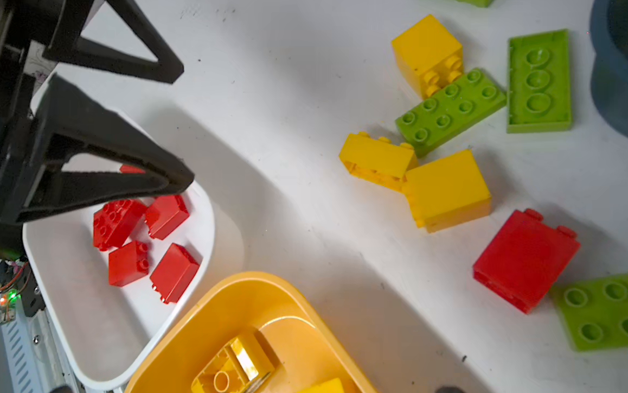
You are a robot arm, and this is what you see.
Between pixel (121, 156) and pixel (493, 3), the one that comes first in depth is pixel (121, 156).
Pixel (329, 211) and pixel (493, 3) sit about 8 inches from each other.
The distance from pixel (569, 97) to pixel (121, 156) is 10 inches.
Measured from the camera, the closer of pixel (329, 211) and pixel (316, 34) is pixel (329, 211).
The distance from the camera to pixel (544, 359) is 9 inches.
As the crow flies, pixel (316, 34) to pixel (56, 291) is 13 inches.
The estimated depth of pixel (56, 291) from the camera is 12 inches.
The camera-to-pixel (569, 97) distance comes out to 10 inches.
